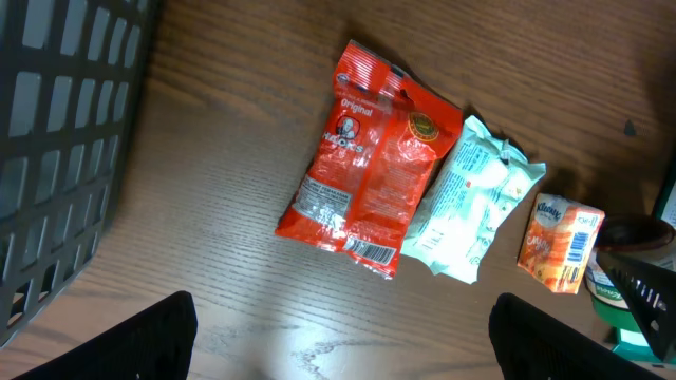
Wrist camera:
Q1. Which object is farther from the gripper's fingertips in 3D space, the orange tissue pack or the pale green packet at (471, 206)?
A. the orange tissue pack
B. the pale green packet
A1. A

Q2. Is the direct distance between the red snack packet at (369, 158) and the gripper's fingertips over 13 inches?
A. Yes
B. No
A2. B

